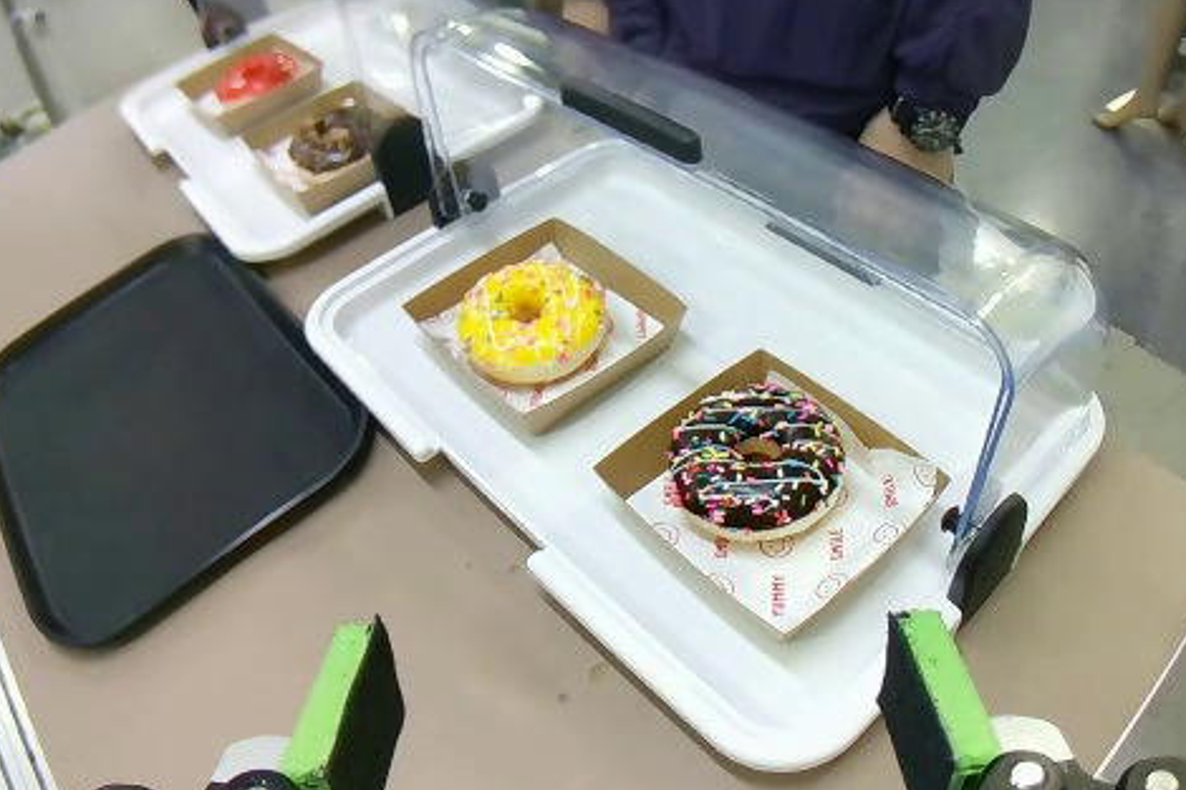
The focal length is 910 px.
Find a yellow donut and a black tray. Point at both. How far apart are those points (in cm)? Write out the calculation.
Yellow donut: at (531, 324), depth: about 56.0 cm
Black tray: at (167, 420), depth: about 55.8 cm
Difference across the image: about 27.2 cm
Depth difference = 56.0 - 55.8 = 0.2 cm
Straight-line distance = sqrt(difference across the image^2 + depth difference^2) = sqrt(27.2^2 + 0.2^2) = 27.2 cm
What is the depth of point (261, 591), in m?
0.46
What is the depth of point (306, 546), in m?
0.49
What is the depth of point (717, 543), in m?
0.47
